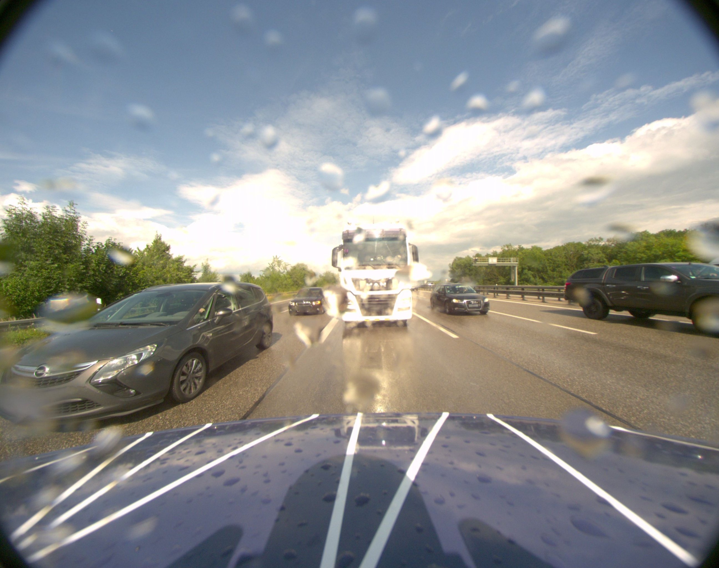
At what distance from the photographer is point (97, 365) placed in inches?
108

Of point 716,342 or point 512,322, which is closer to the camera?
point 716,342

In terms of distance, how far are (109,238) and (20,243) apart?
14.5 feet

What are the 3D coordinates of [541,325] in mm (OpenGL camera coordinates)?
(6101, -1304, -8513)

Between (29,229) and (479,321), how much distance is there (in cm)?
1987

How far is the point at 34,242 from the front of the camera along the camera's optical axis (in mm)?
11351

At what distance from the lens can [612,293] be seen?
319 inches

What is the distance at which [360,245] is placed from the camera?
8.62 m

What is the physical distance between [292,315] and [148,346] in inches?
385

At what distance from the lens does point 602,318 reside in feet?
31.3

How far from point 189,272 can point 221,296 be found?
22.1 m

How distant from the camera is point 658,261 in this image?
1385 inches

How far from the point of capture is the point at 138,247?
26350 millimetres

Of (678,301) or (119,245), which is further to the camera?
(119,245)

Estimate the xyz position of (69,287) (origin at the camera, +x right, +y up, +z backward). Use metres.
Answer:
(-13.26, -0.04, -11.49)

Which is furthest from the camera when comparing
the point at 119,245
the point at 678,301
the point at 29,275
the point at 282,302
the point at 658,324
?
the point at 282,302

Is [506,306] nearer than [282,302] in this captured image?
Yes

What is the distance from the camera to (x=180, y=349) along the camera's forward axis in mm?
3358

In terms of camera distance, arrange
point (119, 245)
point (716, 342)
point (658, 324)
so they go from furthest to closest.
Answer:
point (119, 245) → point (658, 324) → point (716, 342)

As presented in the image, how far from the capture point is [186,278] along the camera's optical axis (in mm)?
21071

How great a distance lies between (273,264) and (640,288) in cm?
5697

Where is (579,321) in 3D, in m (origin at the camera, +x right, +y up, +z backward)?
(7.89, -1.26, -9.12)

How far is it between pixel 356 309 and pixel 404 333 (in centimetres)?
173
